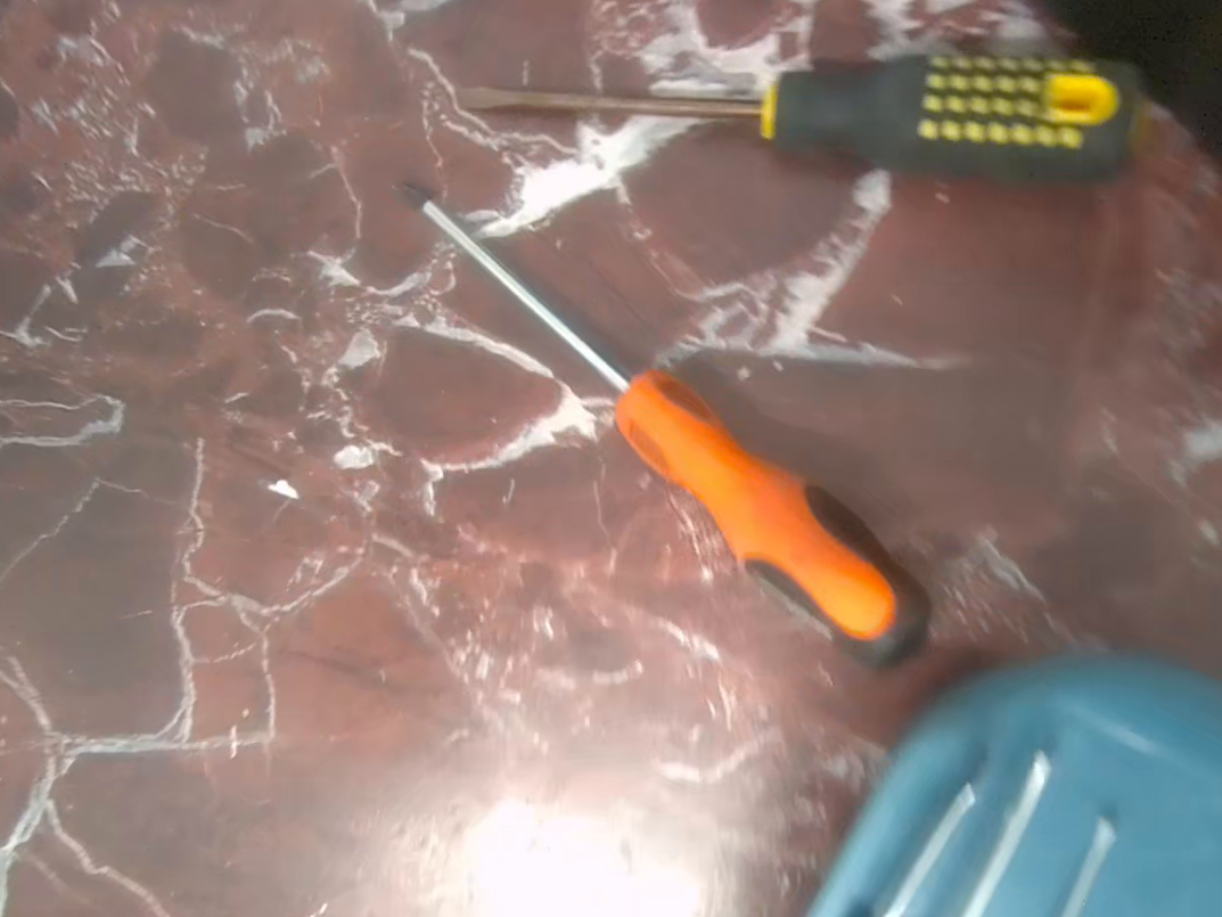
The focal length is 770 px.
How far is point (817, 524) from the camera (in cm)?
19.6
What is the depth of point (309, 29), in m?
0.245
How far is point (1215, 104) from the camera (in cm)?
19.1
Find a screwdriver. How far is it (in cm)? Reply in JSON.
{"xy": [933, 115], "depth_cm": 19.4}
